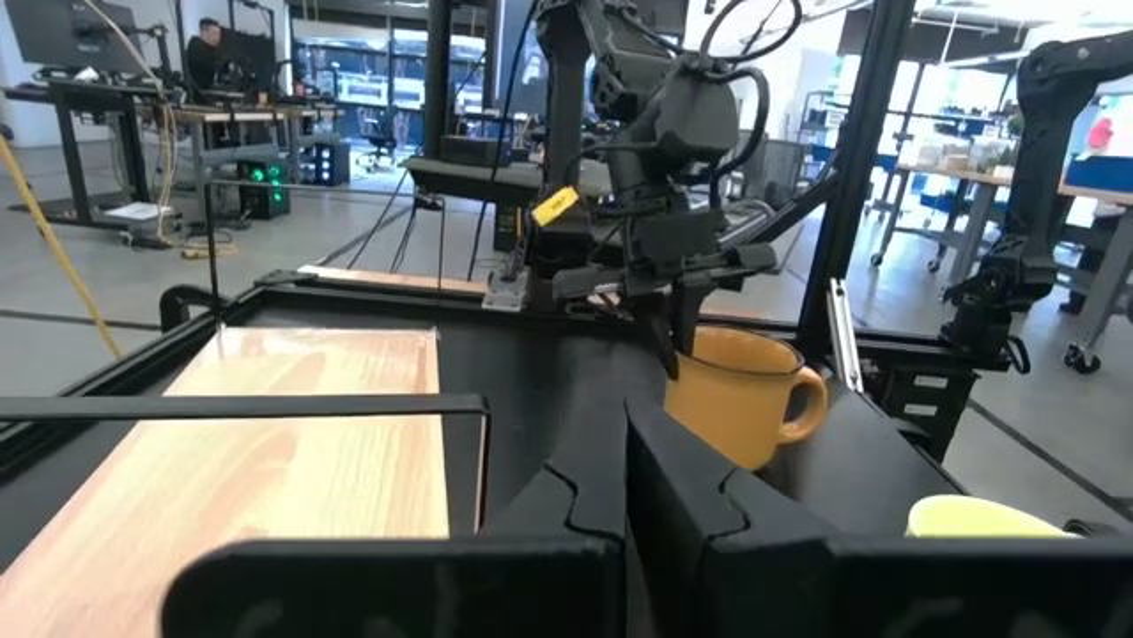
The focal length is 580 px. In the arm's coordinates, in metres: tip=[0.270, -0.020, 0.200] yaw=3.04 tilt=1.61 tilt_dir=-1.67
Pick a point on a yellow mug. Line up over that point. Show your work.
Yellow mug: at (740, 374)
Where the gripper would land: below the image
Error right in the image ≈ 0.126 m
Error up in the image ≈ 0.293 m
Image right, in the arm's axes = (cos(yaw), sin(yaw)) = (cos(3.04), sin(3.04)) = (-0.995, 0.101)
Image up, in the arm's axes = (-sin(yaw), cos(yaw)) = (-0.101, -0.995)
Move = error right × image right + error up × image up = 0.126 × (-0.995, 0.101) + 0.293 × (-0.101, -0.995) = (-0.155, -0.279) m
Target = tip + move = (0.270, -0.020) + (-0.155, -0.279) = (0.115, -0.299) m
Distance to move = √((-0.155)² + (-0.279)²) = 0.319 m
Lined up before moving (within 0.02 m)? 0.319 ≥ 0.02, so no
